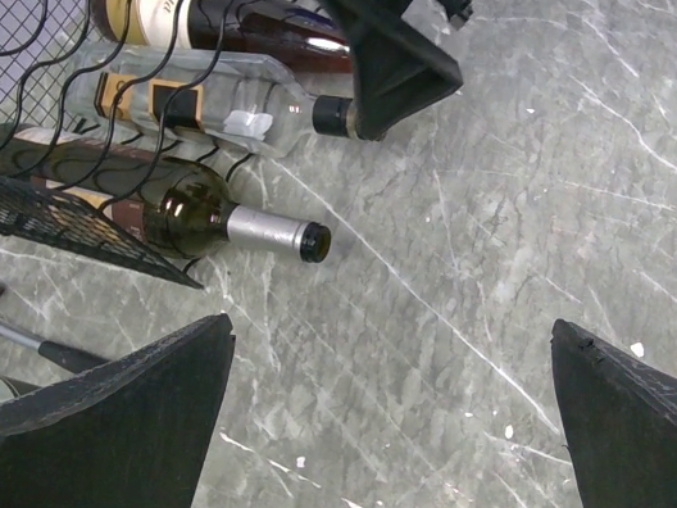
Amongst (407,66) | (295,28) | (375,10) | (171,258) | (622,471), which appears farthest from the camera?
(295,28)

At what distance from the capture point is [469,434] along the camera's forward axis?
1.184ft

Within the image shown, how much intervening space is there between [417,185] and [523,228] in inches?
3.70

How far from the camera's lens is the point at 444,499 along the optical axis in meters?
0.348

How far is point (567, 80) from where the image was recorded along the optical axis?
18.25 inches

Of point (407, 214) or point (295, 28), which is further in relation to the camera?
point (295, 28)

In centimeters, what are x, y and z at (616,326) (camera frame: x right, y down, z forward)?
(19.6, 5.1, 36.7)

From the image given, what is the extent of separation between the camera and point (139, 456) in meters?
0.104

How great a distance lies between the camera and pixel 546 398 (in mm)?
358

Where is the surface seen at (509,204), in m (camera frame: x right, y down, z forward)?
(0.136, -0.039, 0.426)

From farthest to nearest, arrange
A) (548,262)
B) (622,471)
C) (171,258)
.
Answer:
(171,258)
(548,262)
(622,471)

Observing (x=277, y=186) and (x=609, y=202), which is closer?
(x=609, y=202)

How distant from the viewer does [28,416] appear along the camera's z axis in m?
0.087

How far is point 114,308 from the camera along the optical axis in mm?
466

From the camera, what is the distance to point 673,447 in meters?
0.074

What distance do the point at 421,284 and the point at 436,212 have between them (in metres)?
0.062

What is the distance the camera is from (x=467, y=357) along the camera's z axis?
0.383 meters

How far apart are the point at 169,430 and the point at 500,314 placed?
31.3cm

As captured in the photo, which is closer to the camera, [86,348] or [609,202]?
[609,202]

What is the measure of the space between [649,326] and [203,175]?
0.339 m

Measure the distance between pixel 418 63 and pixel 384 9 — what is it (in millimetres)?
38

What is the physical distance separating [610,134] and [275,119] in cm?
27.4

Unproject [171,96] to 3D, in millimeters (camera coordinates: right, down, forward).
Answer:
(-126, -120, 445)
